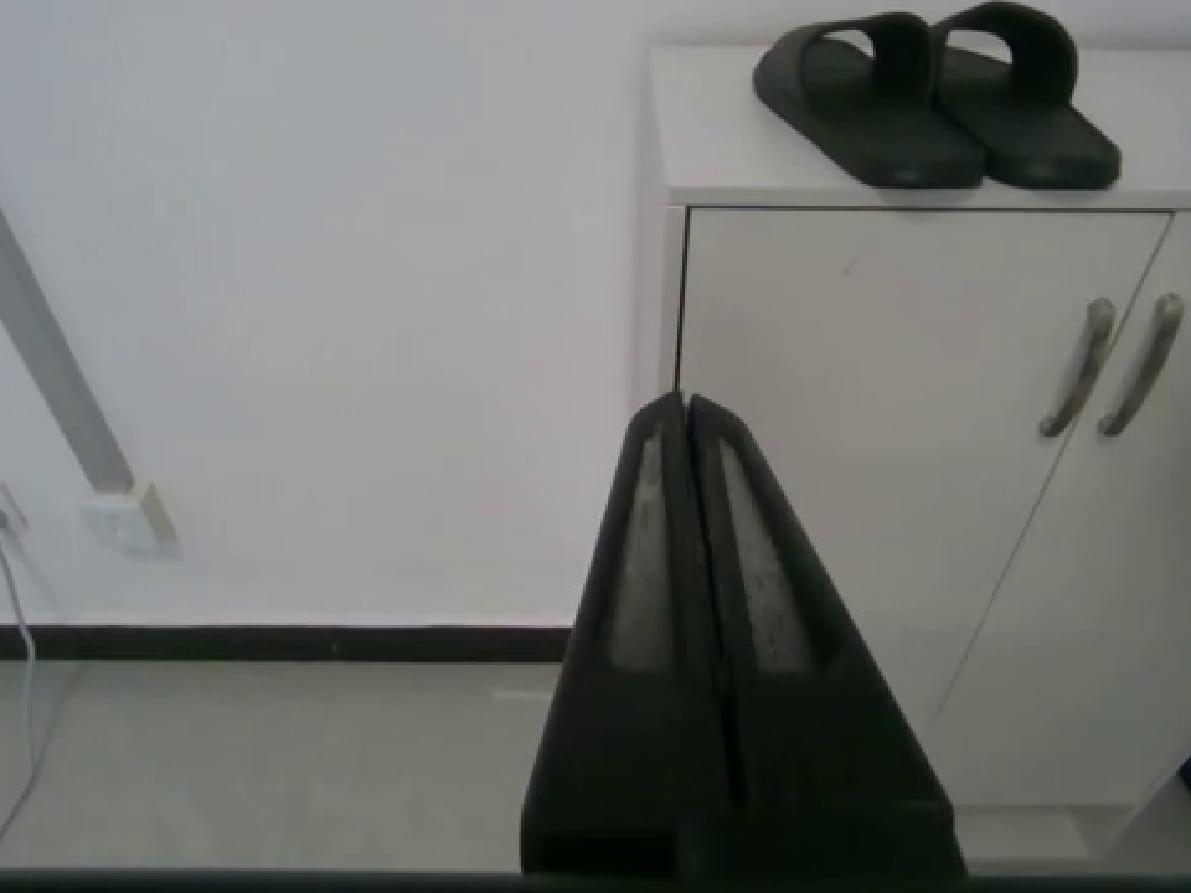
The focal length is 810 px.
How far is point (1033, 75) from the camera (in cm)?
42.4
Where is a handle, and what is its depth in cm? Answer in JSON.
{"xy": [1100, 311], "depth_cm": 39.3}
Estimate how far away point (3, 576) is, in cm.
85.9
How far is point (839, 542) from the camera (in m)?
0.496
